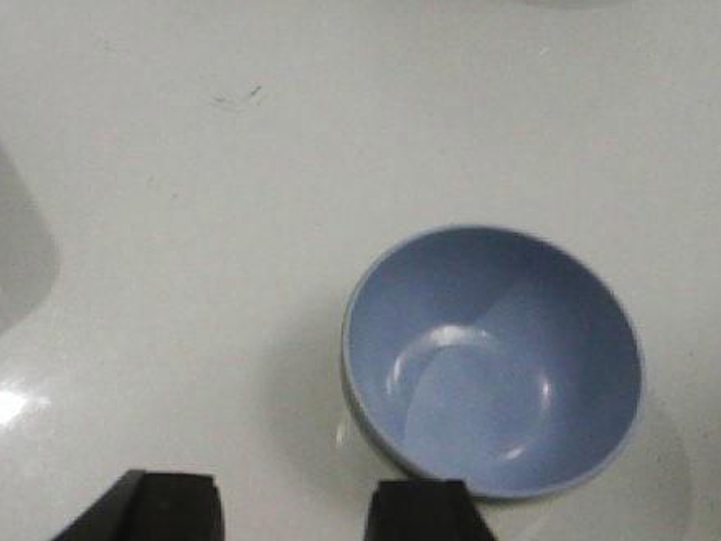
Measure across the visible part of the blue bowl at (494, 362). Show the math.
True size: about 13.1 cm
Edge pixels: (344, 362), (640, 362)
Size in the image = 640 - 344 = 296 px
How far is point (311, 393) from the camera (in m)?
0.424
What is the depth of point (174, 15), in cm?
54.2
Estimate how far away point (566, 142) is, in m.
0.490
